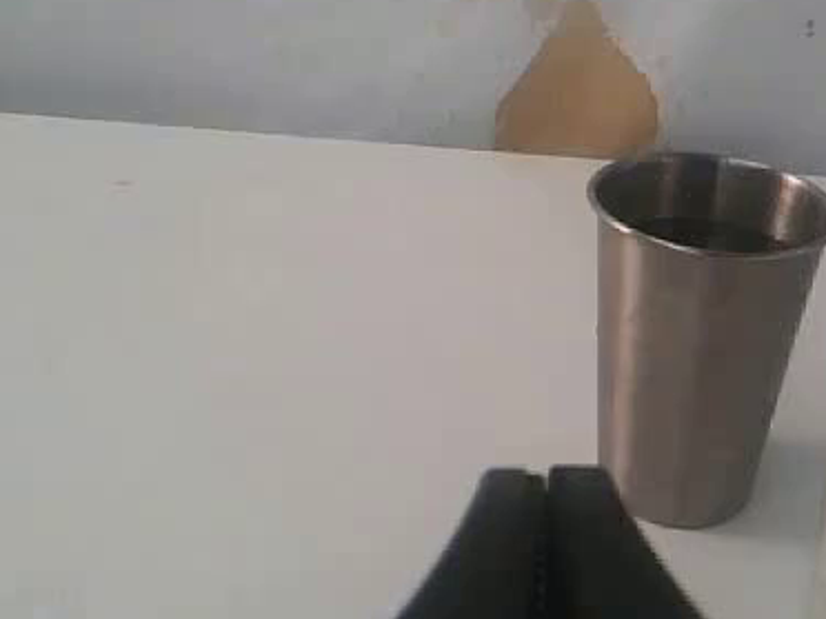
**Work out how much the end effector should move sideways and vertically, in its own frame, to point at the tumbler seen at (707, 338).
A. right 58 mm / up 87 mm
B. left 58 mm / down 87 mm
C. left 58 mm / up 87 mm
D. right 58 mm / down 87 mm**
D.

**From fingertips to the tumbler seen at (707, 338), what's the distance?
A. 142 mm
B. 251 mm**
B.

